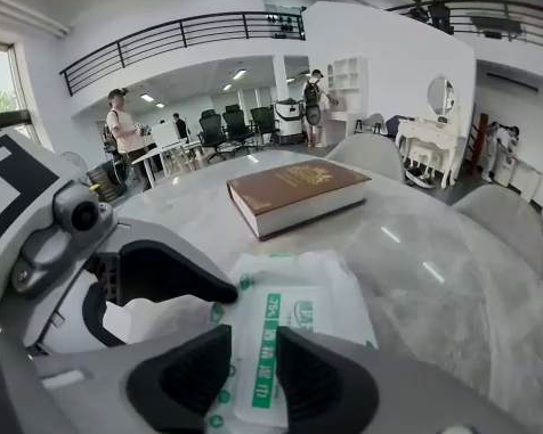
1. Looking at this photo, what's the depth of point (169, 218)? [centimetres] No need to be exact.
Approximately 34 centimetres.
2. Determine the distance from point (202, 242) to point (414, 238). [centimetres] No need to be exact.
Approximately 33 centimetres.
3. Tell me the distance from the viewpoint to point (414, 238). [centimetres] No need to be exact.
Approximately 22 centimetres.
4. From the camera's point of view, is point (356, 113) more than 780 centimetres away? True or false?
False.
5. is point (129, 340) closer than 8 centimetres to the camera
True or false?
False.
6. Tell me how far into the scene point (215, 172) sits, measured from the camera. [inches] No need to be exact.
Approximately 22 inches.
